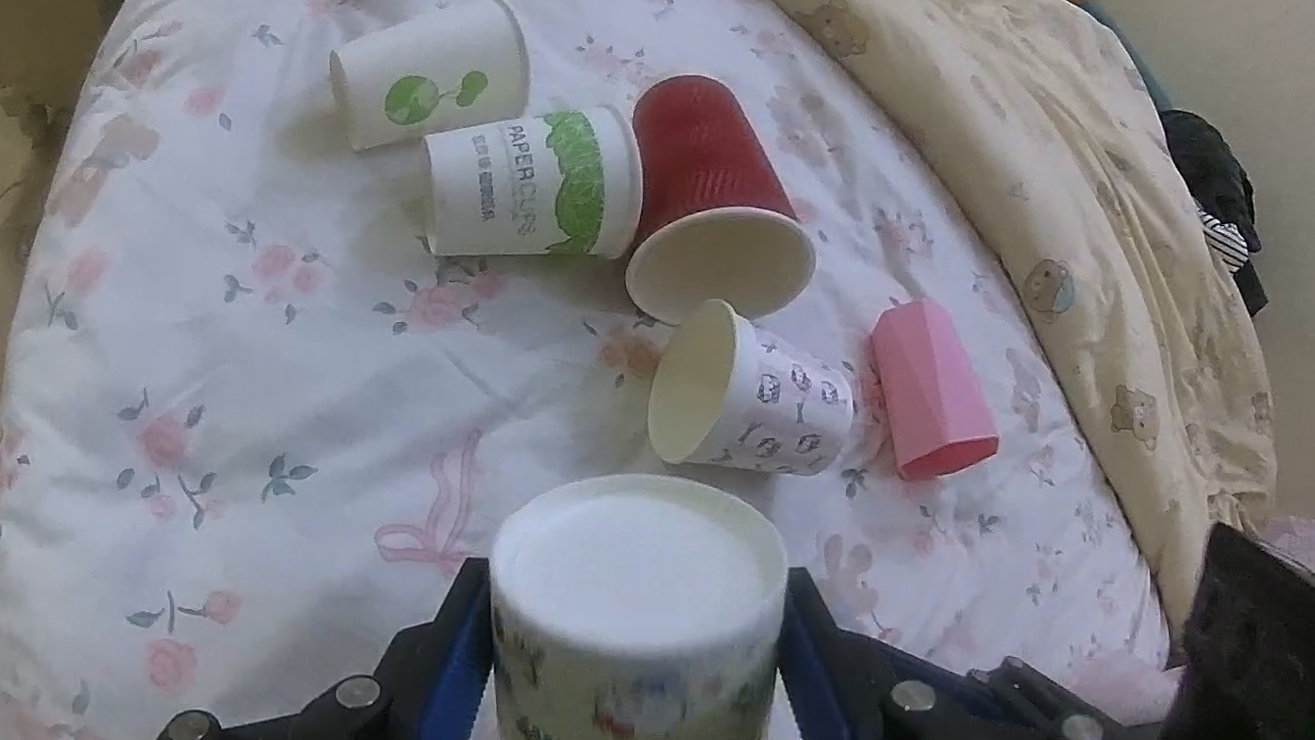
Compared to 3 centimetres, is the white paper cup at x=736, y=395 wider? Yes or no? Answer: Yes
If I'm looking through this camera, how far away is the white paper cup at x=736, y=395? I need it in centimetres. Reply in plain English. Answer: From the viewpoint of this photo, the white paper cup at x=736, y=395 is 22.7 centimetres away.
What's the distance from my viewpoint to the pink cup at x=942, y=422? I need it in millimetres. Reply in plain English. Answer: Looking through the camera, the pink cup at x=942, y=422 is about 300 millimetres away.
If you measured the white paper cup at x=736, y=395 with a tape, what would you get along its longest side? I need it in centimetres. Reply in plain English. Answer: The longest visible dimension of the white paper cup at x=736, y=395 is 9.0 centimetres.
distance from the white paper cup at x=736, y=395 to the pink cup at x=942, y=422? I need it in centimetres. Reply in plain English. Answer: The pink cup at x=942, y=422 lies at a distance from the white paper cup at x=736, y=395 of about 14.9 centimetres.
